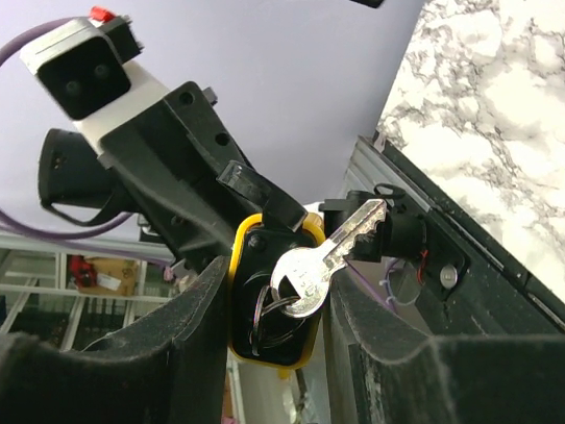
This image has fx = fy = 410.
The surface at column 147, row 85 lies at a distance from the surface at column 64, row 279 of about 2.37 metres.
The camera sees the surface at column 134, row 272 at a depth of 2.32 metres.
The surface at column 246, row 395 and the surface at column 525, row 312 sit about 2.14 metres from each other.
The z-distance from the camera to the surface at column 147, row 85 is 0.24 metres.
